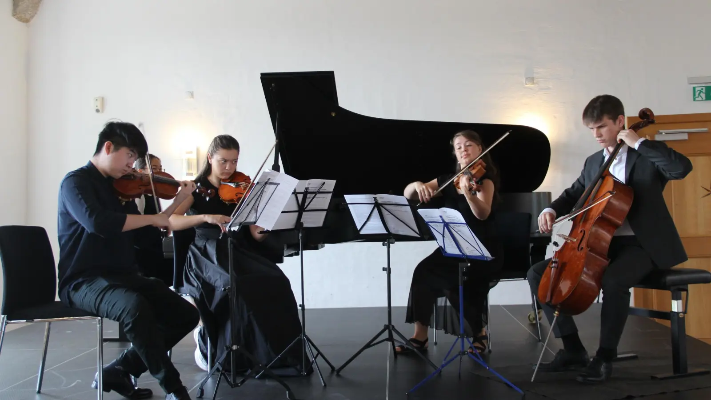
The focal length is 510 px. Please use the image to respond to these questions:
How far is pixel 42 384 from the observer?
246 centimetres

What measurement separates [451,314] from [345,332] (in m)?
1.16

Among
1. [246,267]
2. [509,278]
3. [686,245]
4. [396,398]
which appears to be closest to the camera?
[396,398]

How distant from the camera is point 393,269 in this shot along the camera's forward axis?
4.94m

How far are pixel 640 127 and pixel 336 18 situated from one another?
3.39 metres

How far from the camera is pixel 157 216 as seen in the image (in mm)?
2086

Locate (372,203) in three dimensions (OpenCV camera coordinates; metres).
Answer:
(0.07, 0.01, 2.22)

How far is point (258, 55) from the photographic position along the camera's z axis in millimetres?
5020

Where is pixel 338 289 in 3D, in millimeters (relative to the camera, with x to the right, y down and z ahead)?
(-165, 864, 4965)

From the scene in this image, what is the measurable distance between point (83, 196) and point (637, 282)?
2.40 metres

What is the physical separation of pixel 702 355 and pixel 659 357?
221 millimetres

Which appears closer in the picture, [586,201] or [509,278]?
[586,201]

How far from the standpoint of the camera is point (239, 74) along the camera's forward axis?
5.04 meters

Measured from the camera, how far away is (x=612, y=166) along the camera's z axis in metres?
2.54

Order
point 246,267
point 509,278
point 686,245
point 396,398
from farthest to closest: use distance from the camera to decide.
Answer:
point 686,245 → point 509,278 → point 246,267 → point 396,398

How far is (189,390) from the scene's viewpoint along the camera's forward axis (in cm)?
230

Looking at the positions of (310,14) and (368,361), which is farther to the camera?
(310,14)

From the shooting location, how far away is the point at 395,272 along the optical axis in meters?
4.93

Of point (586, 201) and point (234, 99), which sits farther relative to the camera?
point (234, 99)

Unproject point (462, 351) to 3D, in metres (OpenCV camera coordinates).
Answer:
(0.46, 0.65, 2.20)

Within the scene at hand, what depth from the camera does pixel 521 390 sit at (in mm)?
2074

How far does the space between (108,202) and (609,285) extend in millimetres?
2188

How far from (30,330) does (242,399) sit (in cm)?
274
